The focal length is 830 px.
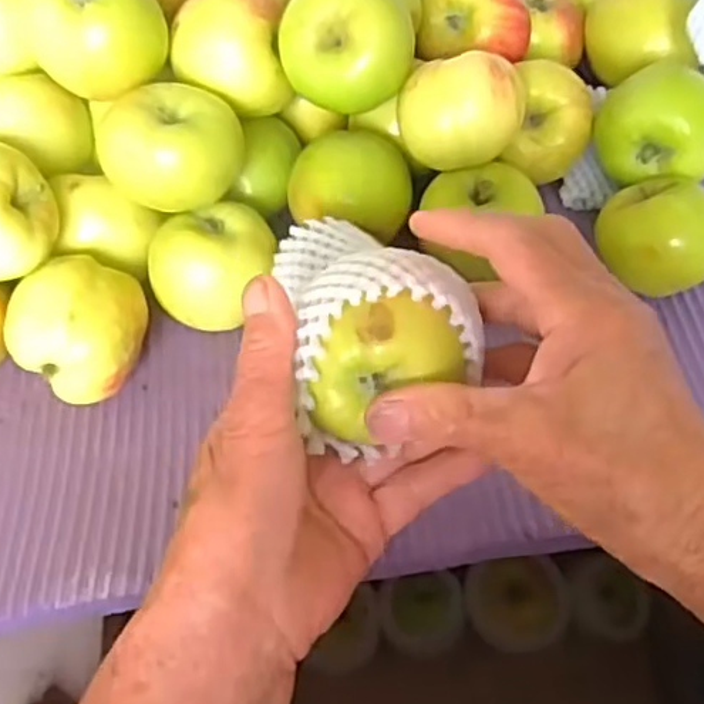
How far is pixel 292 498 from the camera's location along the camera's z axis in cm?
26.2

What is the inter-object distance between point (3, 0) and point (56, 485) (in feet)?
0.749

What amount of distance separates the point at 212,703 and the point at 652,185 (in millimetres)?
312

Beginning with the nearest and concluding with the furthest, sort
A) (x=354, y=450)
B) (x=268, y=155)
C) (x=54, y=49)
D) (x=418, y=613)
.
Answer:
1. (x=354, y=450)
2. (x=54, y=49)
3. (x=268, y=155)
4. (x=418, y=613)

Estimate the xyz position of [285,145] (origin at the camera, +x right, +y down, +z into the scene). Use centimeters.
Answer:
(-3.6, -11.1, 44.6)

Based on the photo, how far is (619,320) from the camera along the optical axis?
0.828 ft

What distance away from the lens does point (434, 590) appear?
0.728m

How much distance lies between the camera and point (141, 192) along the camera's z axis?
389mm

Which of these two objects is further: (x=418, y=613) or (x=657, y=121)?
(x=418, y=613)

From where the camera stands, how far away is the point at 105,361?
1.267 feet

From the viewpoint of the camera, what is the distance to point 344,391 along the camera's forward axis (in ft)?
0.948

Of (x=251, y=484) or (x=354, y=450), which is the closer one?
(x=251, y=484)

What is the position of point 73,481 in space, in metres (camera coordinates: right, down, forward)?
(-0.130, 0.060, 0.392)

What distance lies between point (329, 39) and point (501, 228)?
0.164 meters

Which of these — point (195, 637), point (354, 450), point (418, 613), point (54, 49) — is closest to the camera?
point (195, 637)

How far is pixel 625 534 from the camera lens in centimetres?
24.6

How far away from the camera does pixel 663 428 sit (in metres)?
0.247

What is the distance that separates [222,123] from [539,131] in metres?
0.169

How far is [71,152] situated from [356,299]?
22.2 cm

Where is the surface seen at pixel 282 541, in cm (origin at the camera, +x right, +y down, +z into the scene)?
(-2.1, 5.8, 25.8)

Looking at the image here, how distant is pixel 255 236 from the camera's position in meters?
0.405

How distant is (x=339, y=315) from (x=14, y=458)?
209 millimetres

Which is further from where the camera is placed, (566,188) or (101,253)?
(566,188)
